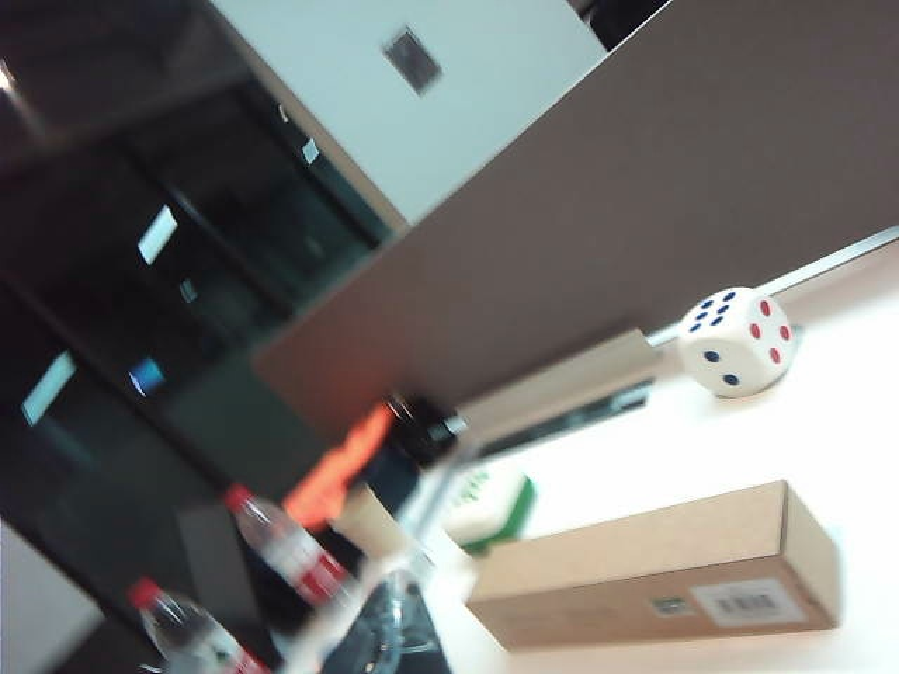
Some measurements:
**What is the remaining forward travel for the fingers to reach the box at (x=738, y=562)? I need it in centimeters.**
Approx. 20.7 centimeters.

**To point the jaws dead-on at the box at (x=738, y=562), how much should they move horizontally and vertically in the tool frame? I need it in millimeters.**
178 millimeters to the right, 247 millimeters down.

